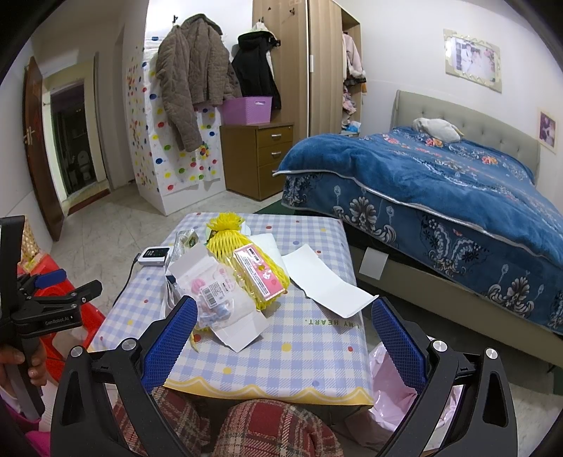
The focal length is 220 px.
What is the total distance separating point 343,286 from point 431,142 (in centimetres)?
187.7

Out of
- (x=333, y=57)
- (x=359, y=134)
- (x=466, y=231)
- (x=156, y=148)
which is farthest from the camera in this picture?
(x=359, y=134)

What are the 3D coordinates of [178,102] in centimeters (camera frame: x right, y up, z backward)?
(-69.5, 90.0, -109.2)

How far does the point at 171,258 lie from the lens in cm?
33.2

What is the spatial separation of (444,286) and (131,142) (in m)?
2.461

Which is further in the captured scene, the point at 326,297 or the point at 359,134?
the point at 359,134

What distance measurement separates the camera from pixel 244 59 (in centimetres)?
130.6

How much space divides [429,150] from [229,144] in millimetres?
1499

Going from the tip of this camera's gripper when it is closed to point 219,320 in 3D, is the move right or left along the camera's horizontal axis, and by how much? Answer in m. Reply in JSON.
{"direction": "left", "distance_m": 0.095}

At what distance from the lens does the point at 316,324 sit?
1.056 ft

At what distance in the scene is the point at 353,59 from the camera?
65.35 inches

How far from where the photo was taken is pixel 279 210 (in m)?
1.562

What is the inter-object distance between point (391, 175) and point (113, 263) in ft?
5.053

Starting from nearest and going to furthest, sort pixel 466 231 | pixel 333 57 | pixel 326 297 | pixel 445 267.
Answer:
pixel 326 297
pixel 466 231
pixel 445 267
pixel 333 57

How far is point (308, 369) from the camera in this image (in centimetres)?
25.8

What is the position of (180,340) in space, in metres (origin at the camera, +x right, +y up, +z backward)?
(-0.050, -0.049, -0.087)

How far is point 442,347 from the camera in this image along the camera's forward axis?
0.060 metres

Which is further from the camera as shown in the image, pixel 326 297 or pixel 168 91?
pixel 168 91

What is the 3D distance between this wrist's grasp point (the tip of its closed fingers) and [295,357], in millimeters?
196

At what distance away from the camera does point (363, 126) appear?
231.3cm

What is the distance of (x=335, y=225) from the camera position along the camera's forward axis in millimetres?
595

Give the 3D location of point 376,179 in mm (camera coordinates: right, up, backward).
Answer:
(258, 166, -554)

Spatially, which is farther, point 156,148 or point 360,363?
point 156,148

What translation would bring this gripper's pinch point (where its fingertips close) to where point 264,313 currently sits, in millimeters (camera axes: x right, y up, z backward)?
(-33, -86, -212)

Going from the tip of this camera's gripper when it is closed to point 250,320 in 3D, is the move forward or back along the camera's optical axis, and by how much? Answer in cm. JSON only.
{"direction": "forward", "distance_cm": 17.0}

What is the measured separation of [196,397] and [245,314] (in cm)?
15.2

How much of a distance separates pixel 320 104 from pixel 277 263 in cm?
169.6
